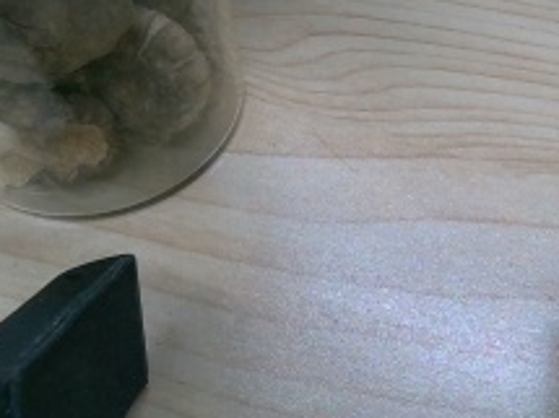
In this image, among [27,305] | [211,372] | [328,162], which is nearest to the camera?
[27,305]

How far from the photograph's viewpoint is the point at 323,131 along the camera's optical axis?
12.7 cm

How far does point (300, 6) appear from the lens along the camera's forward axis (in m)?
0.151

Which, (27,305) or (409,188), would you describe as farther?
(409,188)

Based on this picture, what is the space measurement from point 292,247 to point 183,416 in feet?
0.122

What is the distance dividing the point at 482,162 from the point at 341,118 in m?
0.033

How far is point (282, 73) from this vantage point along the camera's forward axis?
5.43 inches

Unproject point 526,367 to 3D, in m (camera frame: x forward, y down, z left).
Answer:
(0.095, 0.028, -0.044)

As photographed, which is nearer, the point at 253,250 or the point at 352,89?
the point at 253,250

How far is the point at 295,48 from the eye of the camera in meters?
0.142

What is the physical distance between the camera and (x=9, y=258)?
115mm

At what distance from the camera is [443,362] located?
97 millimetres

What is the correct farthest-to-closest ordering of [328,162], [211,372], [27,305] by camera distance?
[328,162], [211,372], [27,305]

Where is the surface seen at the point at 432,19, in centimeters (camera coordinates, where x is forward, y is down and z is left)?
(14.6, -4.9, -4.0)

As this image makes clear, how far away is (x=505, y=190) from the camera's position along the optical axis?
115mm

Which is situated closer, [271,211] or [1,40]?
[1,40]

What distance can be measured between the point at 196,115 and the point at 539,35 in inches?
3.54

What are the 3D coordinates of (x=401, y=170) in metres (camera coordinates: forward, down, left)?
(0.120, -0.008, -0.026)

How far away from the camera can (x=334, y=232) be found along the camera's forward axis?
11.3 cm

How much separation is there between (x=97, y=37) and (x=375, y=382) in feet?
0.232

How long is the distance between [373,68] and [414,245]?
0.049 meters

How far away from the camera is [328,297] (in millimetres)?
105

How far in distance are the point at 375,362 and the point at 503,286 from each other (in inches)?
1.14
